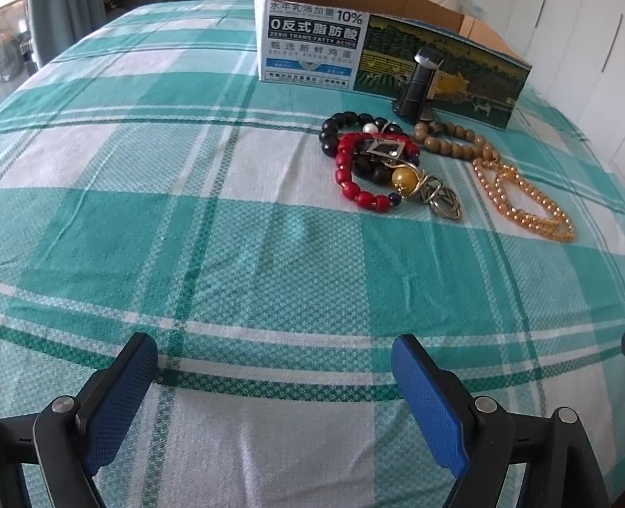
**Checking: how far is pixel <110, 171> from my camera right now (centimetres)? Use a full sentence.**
Looking through the camera, pixel <110, 171> is about 16.6 cm away.

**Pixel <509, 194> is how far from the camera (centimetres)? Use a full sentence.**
The depth of pixel <509, 194> is 22.4 cm.

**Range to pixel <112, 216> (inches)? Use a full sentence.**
In this image, the depth of pixel <112, 216> is roughly 5.8 in.

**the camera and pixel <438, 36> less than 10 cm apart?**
no

